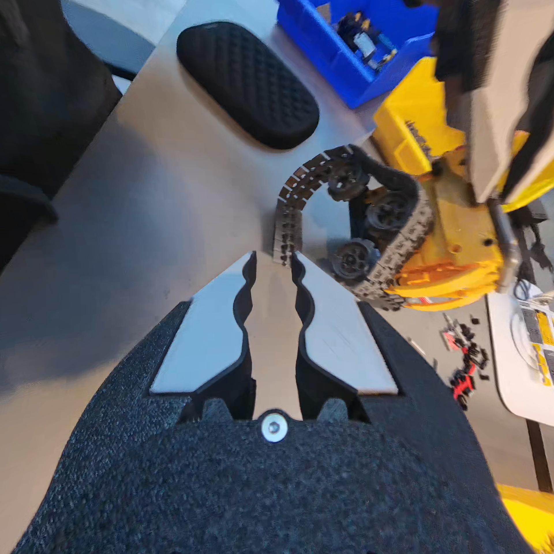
Give the 3D distance separating the blue bin located at <344, 66> and the vehicle located at <455, 239>. Tell me briefly.
Answer:
I'd say 32.7 centimetres.
Give the 3D distance separating point <272, 322> and point <157, 272>. Tell me briefly.
Answer:
I'd say 11.1 centimetres.
Give the 3D distance separating point <22, 69> and point <18, 199>. Tell me briefly.
Answer:
I'd say 8.6 centimetres.
Give the 3D distance separating point <9, 229> and point <265, 292>. Tell me briefly.
Answer:
I'd say 19.3 centimetres.
